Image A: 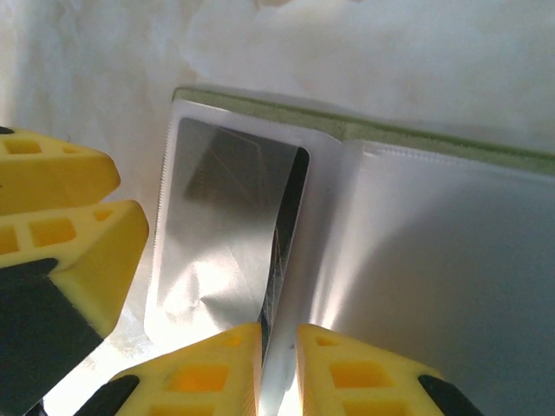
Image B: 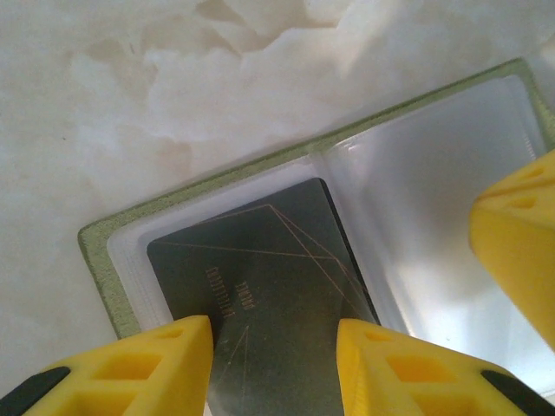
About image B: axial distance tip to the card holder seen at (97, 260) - 15 millimetres
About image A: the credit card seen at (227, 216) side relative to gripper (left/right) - Left
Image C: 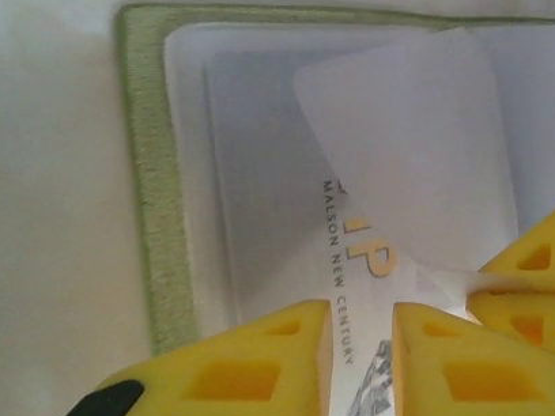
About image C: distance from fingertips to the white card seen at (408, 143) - 53 millimetres
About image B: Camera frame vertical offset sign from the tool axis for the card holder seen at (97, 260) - Up
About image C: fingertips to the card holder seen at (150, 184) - 47 millimetres
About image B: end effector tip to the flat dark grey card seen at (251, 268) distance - 19 millimetres
